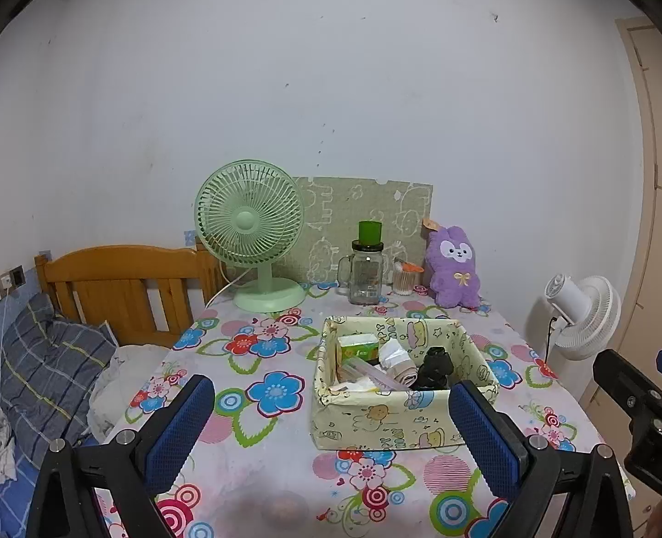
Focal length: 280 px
distance the green desk fan at [254, 233] and the small orange-lidded jar at [404, 281]
In centimeters, please. Tell me briefly. Roughly 38.8 centimetres.
The pale yellow fabric box at [396, 417] is how far from the green tissue pack at [357, 347]? In centimeters, please. Tell me briefly. approx 12.3 centimetres
Please tell me whether the green desk fan at [254, 233] or the wooden bed at [121, 288] is farther from the camera. Tell me briefly. Farther: the wooden bed
